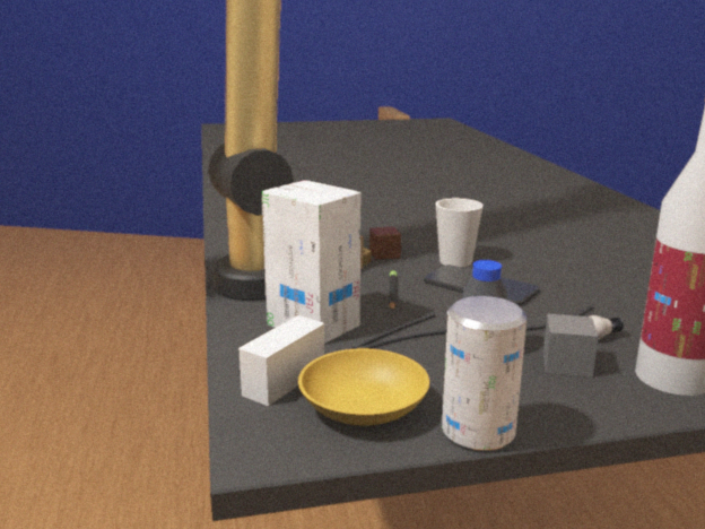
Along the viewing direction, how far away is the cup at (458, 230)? Around 101.4cm
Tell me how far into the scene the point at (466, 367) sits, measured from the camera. Around 58.2cm
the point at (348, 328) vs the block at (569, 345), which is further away The point at (348, 328)
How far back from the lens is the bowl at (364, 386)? Around 70.4cm
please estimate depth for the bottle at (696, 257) Around 64.8cm
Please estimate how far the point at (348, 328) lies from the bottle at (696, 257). Around 38.4cm
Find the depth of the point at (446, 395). Around 61.1cm
